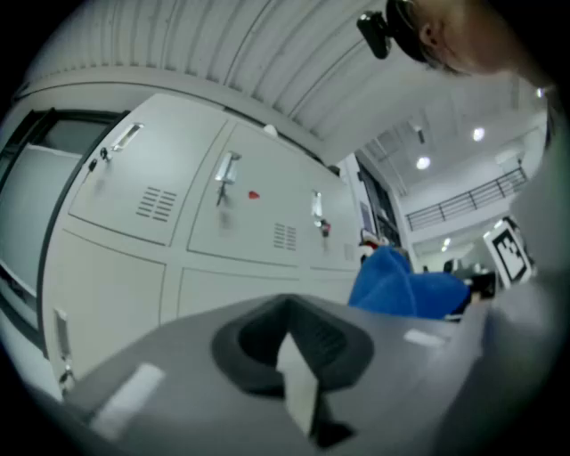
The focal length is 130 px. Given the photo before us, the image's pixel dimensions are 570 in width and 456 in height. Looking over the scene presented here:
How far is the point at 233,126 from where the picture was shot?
34.9cm

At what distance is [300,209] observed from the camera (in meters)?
0.398

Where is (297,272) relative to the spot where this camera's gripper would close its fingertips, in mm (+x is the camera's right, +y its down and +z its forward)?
(22, 57, 218)

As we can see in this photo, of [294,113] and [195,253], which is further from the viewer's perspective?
[294,113]

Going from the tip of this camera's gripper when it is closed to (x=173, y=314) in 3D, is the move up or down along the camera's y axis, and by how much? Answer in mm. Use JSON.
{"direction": "down", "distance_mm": 93}

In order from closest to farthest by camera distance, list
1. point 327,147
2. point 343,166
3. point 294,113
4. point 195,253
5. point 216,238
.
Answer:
1. point 195,253
2. point 216,238
3. point 294,113
4. point 327,147
5. point 343,166

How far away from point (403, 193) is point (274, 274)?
668.5 centimetres

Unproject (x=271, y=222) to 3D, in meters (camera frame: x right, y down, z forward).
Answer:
(-0.036, -0.015, 0.327)

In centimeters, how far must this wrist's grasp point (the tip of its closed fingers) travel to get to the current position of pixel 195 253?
20.2

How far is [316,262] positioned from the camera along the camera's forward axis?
14.69 inches

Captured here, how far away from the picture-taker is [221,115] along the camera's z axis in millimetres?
334

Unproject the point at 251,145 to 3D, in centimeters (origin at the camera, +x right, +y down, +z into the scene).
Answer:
(-10.5, -25.3, 36.7)

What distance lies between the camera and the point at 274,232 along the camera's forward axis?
1.066 feet

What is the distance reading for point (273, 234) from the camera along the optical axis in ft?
1.052

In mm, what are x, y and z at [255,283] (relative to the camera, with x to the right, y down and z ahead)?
(-63, 114, 261)

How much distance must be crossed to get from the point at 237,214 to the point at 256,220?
1.77 inches

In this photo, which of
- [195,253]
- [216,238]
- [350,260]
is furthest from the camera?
[350,260]

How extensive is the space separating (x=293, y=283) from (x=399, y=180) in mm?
5840

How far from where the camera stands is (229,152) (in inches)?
12.43

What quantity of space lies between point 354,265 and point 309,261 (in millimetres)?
244

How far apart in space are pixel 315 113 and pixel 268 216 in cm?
148.4

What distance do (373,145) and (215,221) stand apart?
14.664ft

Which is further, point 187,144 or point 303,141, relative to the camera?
point 303,141

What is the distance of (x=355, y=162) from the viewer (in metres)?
2.432

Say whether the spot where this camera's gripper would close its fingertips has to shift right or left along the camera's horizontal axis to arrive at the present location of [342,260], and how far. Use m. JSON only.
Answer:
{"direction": "right", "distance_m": 0.190}

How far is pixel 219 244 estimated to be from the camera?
0.245 m

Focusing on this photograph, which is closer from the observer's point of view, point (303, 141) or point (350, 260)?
point (350, 260)
